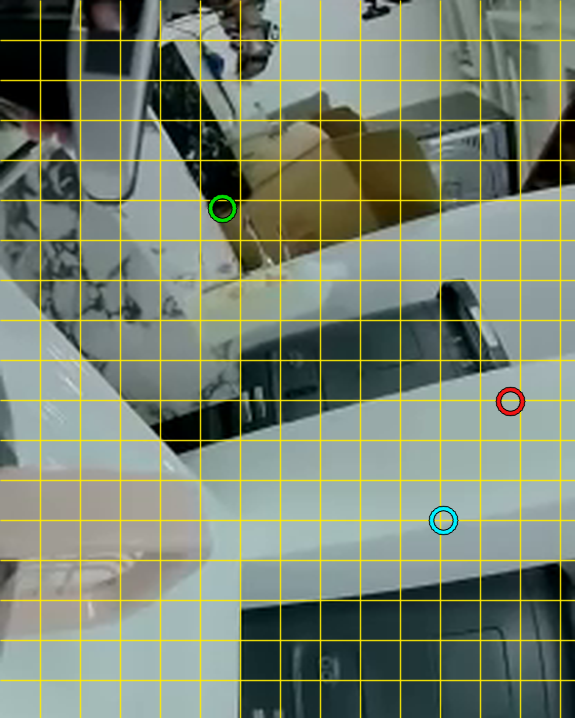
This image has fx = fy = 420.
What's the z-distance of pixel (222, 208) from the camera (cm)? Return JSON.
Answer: {"value_cm": 141.3}
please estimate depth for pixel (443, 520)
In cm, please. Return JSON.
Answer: {"value_cm": 46.0}
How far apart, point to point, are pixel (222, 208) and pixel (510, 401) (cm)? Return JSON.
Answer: {"value_cm": 113.3}
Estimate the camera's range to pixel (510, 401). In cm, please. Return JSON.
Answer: {"value_cm": 54.6}
